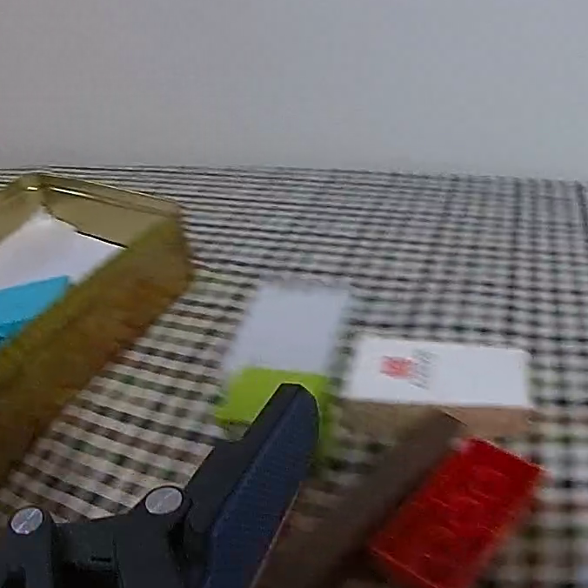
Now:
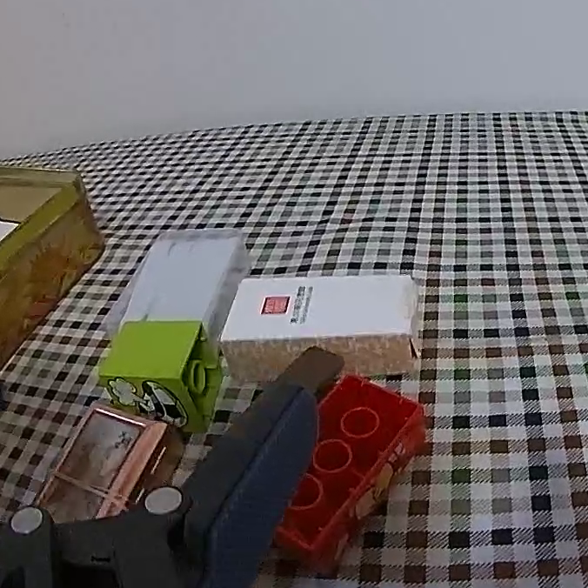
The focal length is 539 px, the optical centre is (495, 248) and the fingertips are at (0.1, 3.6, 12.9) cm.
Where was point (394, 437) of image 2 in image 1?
[513, 496]
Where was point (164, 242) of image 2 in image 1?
[273, 287]
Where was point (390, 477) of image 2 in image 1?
[507, 531]
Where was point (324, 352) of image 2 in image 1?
[448, 417]
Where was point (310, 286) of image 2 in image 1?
[432, 352]
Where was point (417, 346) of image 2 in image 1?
[529, 415]
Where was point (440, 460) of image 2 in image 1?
[548, 518]
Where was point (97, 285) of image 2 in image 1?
[191, 317]
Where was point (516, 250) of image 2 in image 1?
out of view
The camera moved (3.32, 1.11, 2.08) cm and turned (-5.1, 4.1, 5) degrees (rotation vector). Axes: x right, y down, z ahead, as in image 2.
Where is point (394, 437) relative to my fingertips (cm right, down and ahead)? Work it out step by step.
Match in image 1: (513, 496)
Lens distortion: too large to triangulate
Depth by eye ~ 16.6 cm
Right of the camera ~ -3.3 cm
Down from the camera ~ 6.1 cm
Offset = (right, down, depth) - fingertips = (-3.3, 6.1, 16.6) - (0.1, 3.6, 12.9) = (-3.4, 2.5, 3.7) cm
Would the fingertips close on that exact spot? no
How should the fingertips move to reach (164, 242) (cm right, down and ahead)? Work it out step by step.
Match in image 1: (273, 287)
Lens distortion: too large to triangulate
Depth by eye ~ 23.7 cm
Right of the camera ~ -16.9 cm
Down from the camera ~ -0.3 cm
Offset = (right, down, depth) - fingertips = (-16.9, -0.3, 23.7) - (0.1, 3.6, 12.9) = (-17.0, -3.9, 10.8) cm
Would the fingertips close on that exact spot? no
